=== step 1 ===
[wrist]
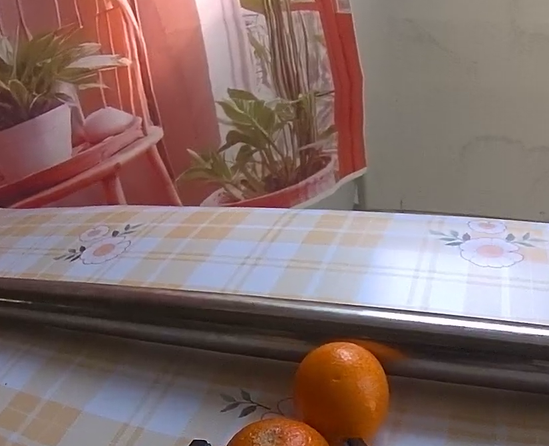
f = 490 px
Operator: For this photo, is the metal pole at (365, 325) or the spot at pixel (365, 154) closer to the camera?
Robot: the metal pole at (365, 325)
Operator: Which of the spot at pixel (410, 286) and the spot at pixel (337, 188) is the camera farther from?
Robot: the spot at pixel (337, 188)
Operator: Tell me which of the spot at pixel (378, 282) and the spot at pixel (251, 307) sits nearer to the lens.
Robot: the spot at pixel (251, 307)
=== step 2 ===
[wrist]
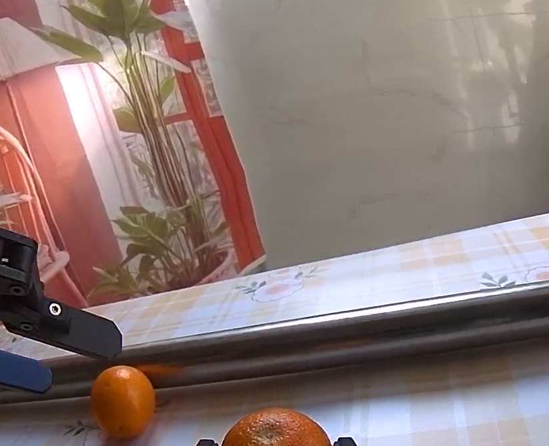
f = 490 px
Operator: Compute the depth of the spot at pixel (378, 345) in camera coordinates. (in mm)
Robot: about 230 millimetres
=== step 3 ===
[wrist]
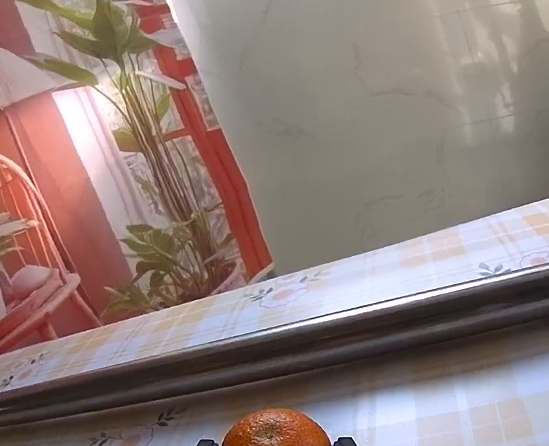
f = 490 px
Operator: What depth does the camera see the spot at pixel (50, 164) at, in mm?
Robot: about 887 millimetres
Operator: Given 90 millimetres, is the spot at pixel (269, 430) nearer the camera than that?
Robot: no
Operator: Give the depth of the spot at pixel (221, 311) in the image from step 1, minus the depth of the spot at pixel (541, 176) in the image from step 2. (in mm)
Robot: -1008 millimetres
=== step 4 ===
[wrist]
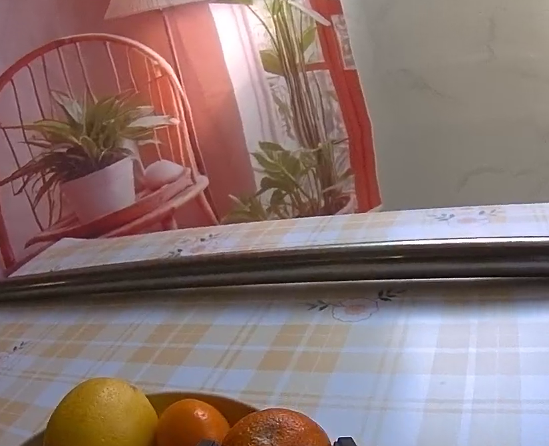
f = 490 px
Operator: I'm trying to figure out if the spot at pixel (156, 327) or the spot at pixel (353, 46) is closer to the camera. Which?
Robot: the spot at pixel (156, 327)
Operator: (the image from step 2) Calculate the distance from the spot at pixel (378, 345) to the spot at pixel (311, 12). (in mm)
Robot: about 1157 millimetres
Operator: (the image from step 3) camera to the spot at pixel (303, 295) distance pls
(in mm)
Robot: about 365 millimetres
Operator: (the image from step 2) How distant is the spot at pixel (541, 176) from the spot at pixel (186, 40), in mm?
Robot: about 971 millimetres
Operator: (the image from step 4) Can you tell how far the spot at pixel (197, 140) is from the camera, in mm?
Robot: about 974 millimetres
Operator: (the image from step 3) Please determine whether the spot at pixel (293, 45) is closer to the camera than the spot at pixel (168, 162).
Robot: no
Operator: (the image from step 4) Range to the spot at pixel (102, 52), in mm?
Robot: about 826 millimetres
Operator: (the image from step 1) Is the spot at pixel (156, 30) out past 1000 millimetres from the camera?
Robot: no
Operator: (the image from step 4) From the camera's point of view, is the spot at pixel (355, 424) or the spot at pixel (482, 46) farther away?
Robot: the spot at pixel (482, 46)
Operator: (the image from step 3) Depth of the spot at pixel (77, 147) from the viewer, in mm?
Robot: about 931 millimetres
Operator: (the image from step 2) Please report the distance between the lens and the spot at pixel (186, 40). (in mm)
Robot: about 1111 millimetres
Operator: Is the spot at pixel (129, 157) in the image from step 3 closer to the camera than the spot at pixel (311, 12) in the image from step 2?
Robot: yes
